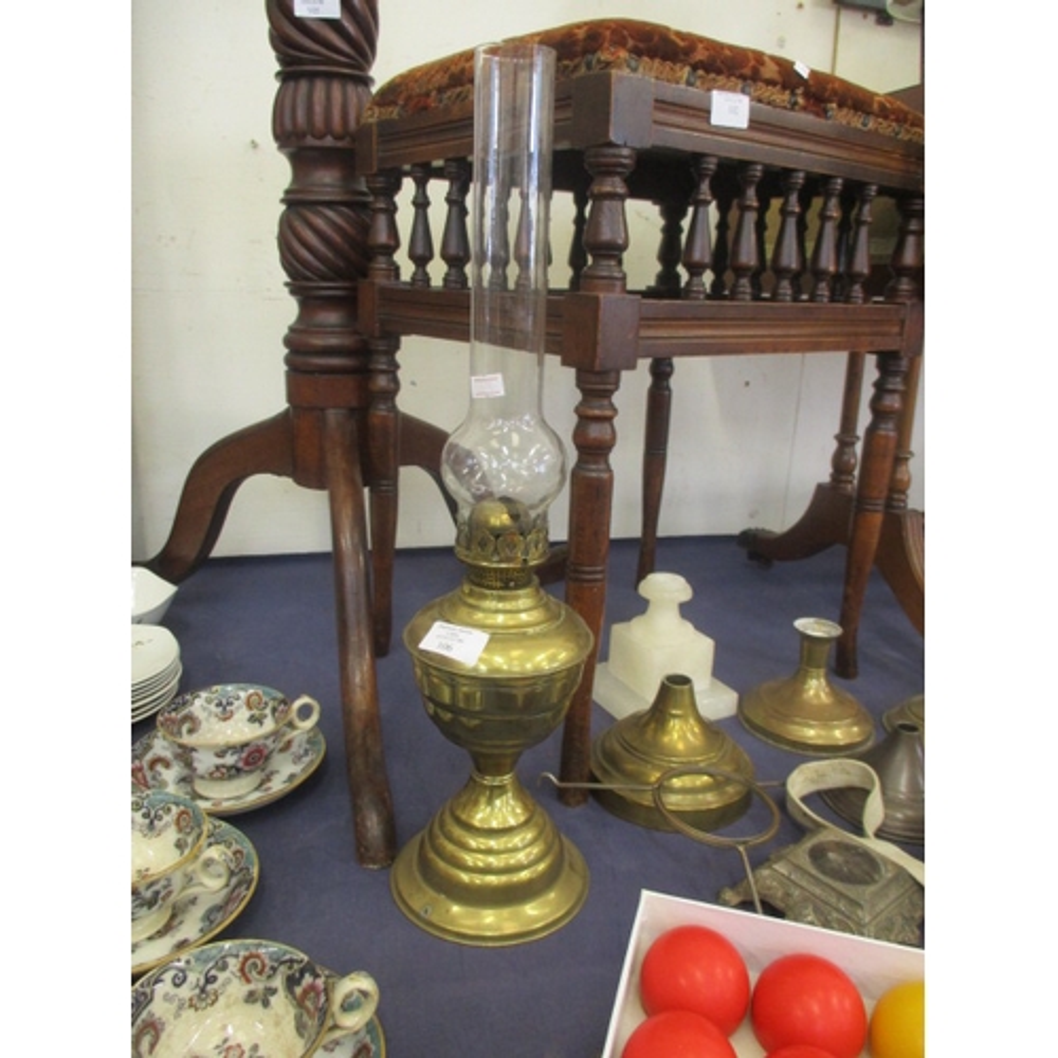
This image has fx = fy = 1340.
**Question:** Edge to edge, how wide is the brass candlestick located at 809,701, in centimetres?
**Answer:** 11.0 cm

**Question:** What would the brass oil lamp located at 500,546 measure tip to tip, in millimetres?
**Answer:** 555 mm

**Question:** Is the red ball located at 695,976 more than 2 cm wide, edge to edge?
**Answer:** yes

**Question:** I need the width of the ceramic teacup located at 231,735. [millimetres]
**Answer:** 108 mm

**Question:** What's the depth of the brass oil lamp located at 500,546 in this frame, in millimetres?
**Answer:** 814 mm

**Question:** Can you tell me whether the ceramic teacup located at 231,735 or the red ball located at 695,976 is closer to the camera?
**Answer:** the red ball

